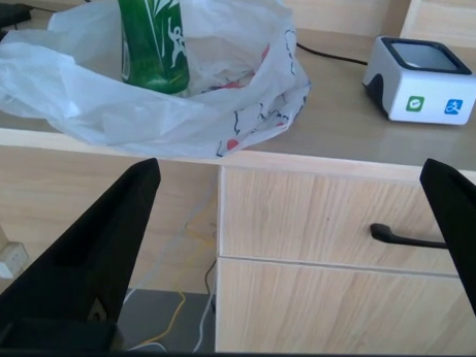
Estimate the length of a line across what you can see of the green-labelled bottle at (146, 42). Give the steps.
Actual size ≈ 6.0 cm
Edges: (122, 44), (184, 40)
Size in pixels = √((184 - 122)² + (44 - 40)²) = 62 px
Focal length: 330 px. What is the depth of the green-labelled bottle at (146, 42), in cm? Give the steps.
Distance from the camera = focal length × actual size / size in pixels = 330 × 6.0 / 62 = 31.9 cm
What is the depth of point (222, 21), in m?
0.458
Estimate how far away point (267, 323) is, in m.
0.476
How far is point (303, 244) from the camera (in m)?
0.394
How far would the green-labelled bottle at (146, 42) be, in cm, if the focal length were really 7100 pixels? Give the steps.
Distance from the camera = focal length × actual size / size in pixels = 7100 × 6.0 / 62 = 687.1 cm
